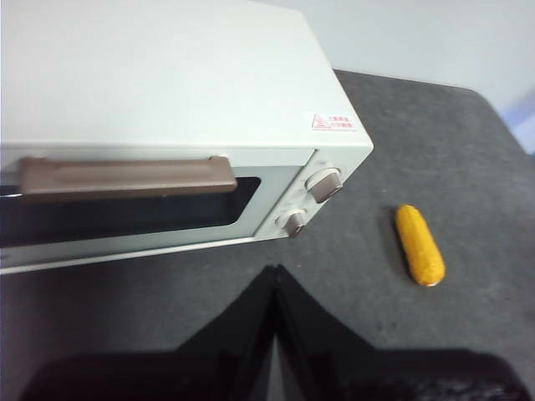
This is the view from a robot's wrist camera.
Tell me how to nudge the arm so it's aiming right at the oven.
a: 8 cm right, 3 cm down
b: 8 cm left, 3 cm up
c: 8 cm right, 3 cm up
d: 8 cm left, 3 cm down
b: 8 cm left, 3 cm up
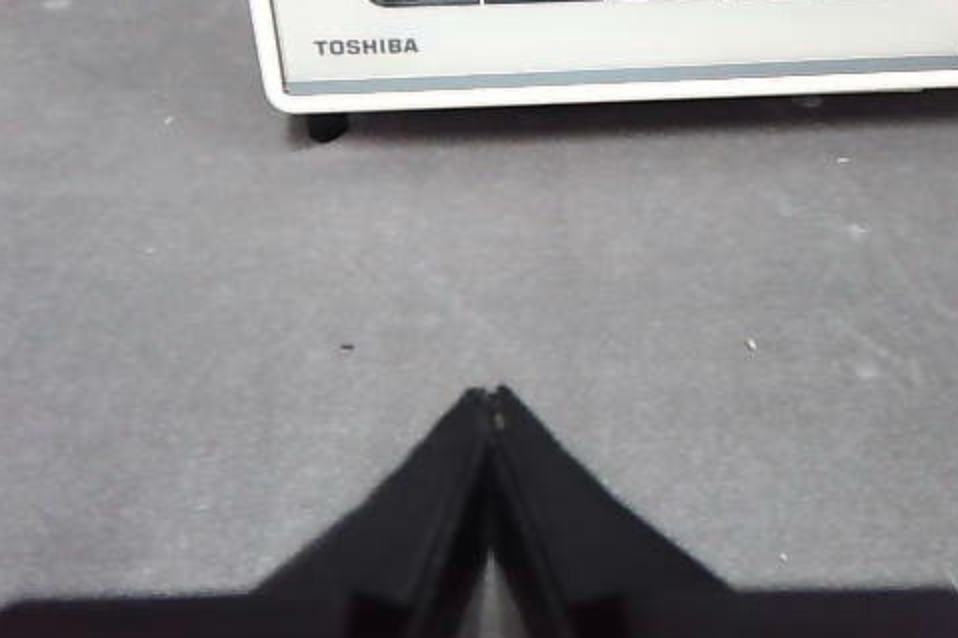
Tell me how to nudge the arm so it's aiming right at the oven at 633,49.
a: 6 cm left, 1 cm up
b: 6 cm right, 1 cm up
b: 6 cm right, 1 cm up
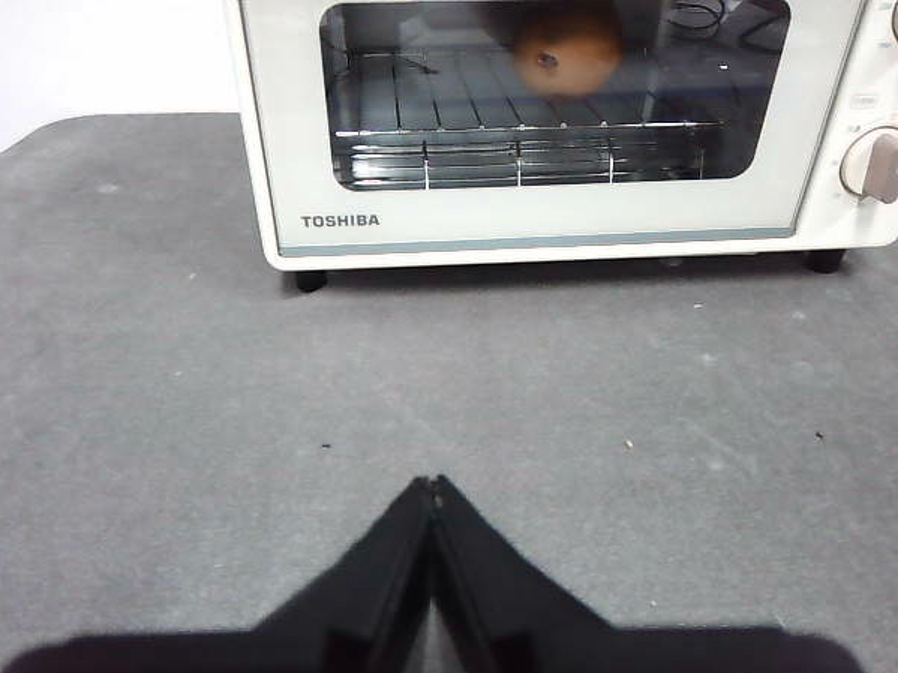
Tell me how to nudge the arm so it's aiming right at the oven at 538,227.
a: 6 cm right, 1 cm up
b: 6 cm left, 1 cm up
a: 6 cm right, 1 cm up
